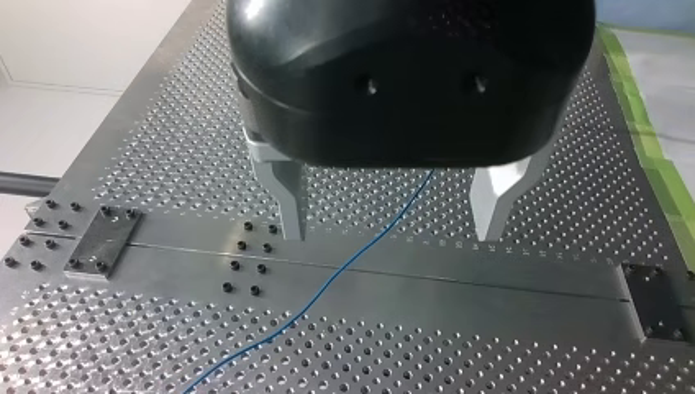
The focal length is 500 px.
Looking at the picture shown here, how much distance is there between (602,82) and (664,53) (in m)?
0.210

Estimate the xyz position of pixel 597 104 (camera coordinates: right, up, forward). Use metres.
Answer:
(0.406, 0.180, 0.833)

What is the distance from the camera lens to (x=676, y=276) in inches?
23.20

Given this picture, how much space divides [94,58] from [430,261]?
1761mm

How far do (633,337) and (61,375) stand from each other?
57.5cm

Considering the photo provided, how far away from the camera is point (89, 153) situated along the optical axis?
2.228 feet

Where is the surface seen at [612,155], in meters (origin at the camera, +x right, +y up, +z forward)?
(0.384, 0.085, 0.742)

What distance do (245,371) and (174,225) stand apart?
8.42 inches

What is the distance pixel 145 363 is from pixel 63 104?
5.854ft

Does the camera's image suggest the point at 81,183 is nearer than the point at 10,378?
No

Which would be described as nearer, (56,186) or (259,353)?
(259,353)

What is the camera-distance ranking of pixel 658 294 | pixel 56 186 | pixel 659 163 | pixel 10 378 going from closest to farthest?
pixel 10 378 < pixel 658 294 < pixel 56 186 < pixel 659 163

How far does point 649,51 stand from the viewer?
3.191 feet

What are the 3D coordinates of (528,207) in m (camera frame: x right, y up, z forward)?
(0.230, 0.006, 0.655)

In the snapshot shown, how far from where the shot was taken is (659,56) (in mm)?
961

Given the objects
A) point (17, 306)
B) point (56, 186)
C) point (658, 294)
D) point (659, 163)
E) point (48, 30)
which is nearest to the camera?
point (17, 306)

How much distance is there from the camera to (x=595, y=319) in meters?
0.543

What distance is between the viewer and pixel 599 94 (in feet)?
2.803

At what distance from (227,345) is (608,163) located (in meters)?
0.584

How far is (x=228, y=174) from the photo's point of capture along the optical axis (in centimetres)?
66.6

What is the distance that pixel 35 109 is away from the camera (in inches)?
74.20

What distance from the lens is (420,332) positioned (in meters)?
0.519
